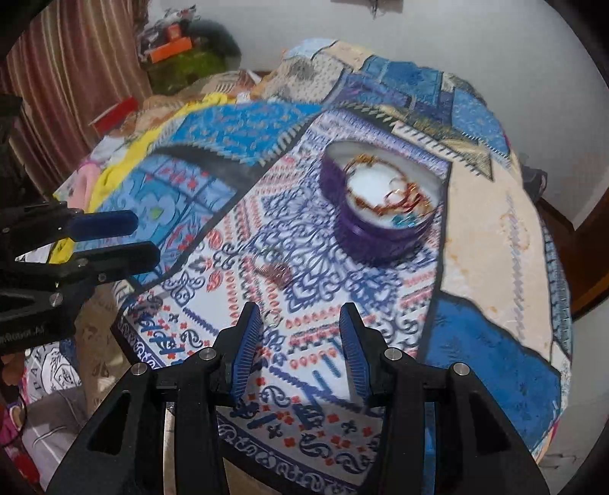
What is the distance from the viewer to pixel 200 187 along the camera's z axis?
0.191 metres

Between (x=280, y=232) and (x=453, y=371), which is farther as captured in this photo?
(x=280, y=232)

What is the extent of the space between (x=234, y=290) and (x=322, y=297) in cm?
5.4

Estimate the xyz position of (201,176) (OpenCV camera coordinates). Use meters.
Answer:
(-0.087, -0.070, 0.196)

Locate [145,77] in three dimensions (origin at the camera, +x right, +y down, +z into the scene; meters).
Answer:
(-1.132, -1.310, 1.111)

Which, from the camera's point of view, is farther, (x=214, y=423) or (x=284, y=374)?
(x=284, y=374)

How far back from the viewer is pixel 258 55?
48.48 inches

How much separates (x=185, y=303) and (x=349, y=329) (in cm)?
10.0

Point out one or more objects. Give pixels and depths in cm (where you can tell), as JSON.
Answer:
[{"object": "striped curtain", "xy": [76, 57]}, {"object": "box", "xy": [381, 217], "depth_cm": 13.6}]

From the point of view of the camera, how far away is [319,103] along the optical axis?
478 millimetres

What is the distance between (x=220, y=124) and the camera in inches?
10.74

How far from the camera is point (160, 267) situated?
6.22 inches

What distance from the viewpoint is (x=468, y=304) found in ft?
0.402

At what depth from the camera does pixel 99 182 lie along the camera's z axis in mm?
340

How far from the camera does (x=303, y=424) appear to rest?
86 mm

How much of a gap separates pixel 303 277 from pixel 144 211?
16.1 centimetres

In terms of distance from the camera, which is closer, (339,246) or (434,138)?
(339,246)

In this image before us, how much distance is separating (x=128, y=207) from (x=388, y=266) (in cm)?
23.4
